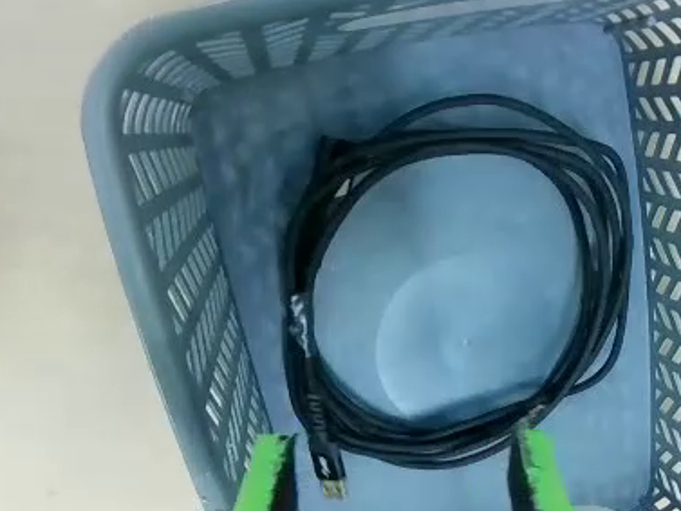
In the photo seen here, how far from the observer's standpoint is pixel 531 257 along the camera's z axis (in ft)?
0.99

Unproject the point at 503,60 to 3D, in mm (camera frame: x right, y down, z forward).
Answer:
(71, -88, 277)

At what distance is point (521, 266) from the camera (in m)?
0.30

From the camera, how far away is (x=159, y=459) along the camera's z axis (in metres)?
0.31

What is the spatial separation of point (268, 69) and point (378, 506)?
0.729 feet

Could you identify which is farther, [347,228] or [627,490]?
[627,490]

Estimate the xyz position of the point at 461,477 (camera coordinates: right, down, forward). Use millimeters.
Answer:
(62, 117, 325)

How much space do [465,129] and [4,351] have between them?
9.40 inches

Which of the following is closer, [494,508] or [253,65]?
[253,65]

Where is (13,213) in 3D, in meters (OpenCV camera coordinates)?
(-0.148, -0.020, 0.270)

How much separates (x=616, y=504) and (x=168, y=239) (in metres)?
0.31

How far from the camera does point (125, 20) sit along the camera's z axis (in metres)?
0.26

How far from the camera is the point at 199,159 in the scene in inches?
10.76

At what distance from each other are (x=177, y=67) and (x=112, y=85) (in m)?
0.04

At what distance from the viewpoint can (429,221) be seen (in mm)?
291

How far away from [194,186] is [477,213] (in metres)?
0.13

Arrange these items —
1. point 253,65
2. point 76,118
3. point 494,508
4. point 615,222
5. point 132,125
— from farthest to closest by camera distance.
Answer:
point 494,508 → point 615,222 → point 76,118 → point 253,65 → point 132,125

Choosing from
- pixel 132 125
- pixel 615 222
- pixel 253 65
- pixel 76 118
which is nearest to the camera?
pixel 132 125

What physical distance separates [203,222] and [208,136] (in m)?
0.04

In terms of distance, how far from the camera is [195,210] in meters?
0.24

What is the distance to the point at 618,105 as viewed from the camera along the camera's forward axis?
28.8cm

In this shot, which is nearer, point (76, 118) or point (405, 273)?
point (76, 118)

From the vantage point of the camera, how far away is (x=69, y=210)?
10.78 inches
